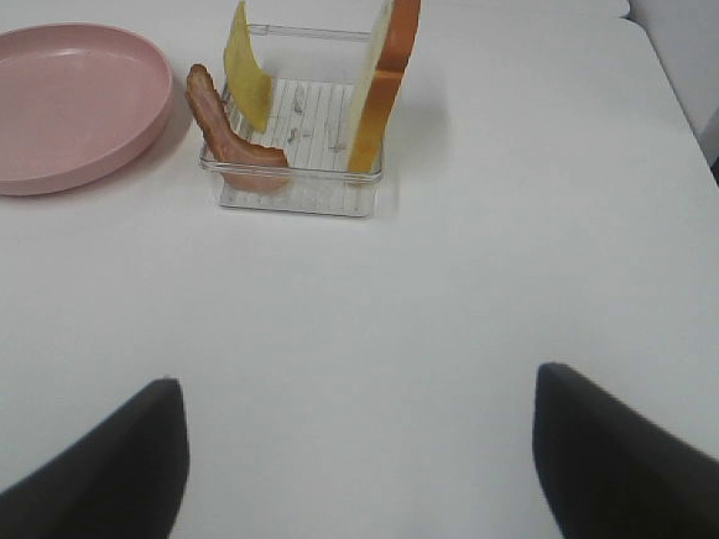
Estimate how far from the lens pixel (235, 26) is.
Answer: Roughly 0.507 m
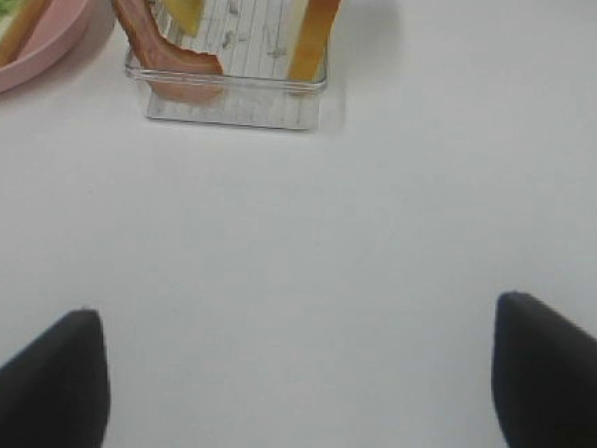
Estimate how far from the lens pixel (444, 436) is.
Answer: Roughly 0.358 m
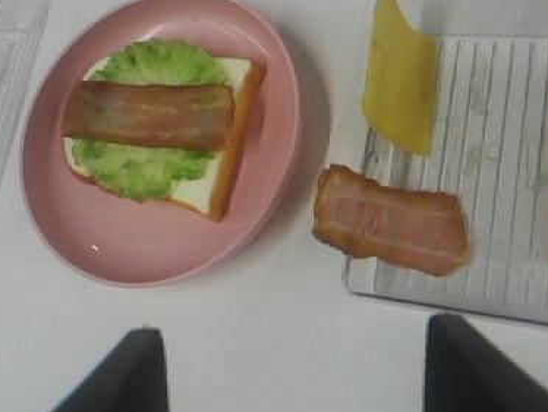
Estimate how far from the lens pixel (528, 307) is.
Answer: Roughly 0.409 m
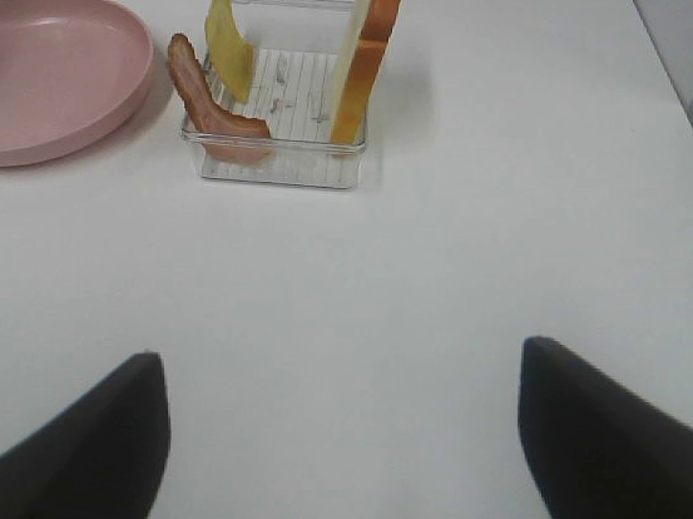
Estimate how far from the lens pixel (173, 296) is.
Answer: Roughly 0.411 m
